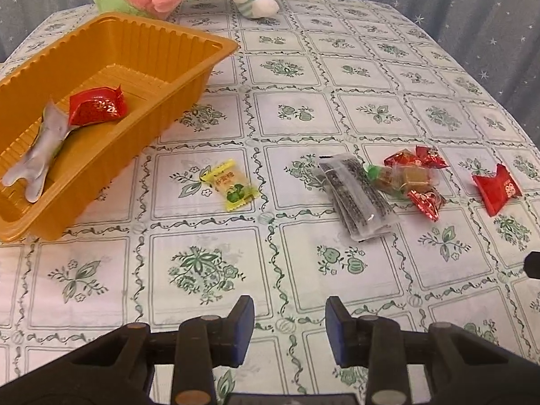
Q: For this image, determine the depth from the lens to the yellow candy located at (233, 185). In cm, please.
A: 26.8 centimeters
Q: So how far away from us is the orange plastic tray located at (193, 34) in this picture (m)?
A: 0.299 meters
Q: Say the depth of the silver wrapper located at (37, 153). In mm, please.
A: 239 millimeters
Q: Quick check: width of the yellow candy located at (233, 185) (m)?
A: 0.027 meters
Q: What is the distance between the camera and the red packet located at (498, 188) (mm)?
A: 301 millimeters
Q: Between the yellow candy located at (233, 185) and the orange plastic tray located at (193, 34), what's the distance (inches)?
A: 7.0 inches
